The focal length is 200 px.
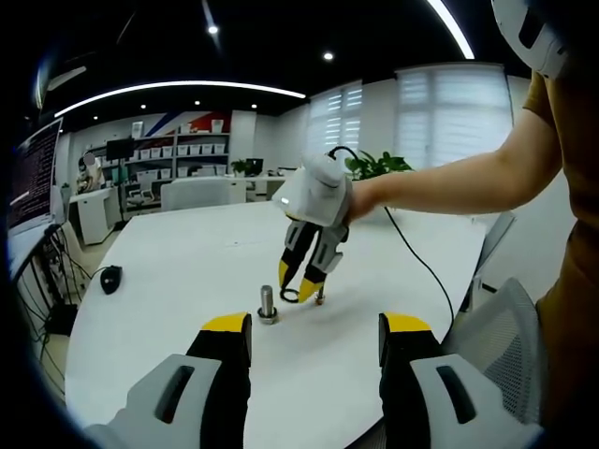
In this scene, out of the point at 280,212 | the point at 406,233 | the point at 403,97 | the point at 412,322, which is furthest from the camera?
the point at 403,97

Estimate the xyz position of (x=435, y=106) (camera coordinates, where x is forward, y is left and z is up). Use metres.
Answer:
(1.748, -1.574, 1.565)

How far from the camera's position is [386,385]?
0.064 meters

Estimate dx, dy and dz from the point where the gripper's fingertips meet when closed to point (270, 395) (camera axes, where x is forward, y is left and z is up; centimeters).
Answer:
(6.1, 5.2, -14.4)

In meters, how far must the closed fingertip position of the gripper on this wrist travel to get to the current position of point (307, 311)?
0.245

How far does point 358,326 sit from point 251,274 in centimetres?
26.7

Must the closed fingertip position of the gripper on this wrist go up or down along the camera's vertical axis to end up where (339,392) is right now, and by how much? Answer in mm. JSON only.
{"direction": "down", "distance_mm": 149}

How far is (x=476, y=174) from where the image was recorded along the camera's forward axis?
7.17 inches

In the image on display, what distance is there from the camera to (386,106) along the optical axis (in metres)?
2.324

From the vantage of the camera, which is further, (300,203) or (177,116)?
(177,116)

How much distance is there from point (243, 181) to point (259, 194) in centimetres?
76.0

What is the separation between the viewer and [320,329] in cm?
30.1

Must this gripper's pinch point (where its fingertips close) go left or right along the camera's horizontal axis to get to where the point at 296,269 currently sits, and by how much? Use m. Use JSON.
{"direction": "left", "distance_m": 0.026}

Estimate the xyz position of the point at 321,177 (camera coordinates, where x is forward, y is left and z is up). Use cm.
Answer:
(19.0, -1.1, 5.2)

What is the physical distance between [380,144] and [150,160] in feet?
13.290

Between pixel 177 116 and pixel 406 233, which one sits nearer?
pixel 406 233

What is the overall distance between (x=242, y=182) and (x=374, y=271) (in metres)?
2.374

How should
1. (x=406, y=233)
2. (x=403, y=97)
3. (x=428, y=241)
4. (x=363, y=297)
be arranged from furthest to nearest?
(x=403, y=97) > (x=406, y=233) > (x=428, y=241) > (x=363, y=297)

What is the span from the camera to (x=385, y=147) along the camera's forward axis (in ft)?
8.123

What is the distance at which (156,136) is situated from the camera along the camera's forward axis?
269.5 cm

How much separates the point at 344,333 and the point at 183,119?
4.716m

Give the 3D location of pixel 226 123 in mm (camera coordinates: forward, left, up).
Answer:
(3722, 1921, 2445)

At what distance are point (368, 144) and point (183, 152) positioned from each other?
3.464 metres

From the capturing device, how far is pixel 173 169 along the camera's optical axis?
120.76 inches

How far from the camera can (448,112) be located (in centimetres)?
163.6

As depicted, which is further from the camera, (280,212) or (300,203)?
(280,212)

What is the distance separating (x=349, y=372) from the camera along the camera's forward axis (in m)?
0.219
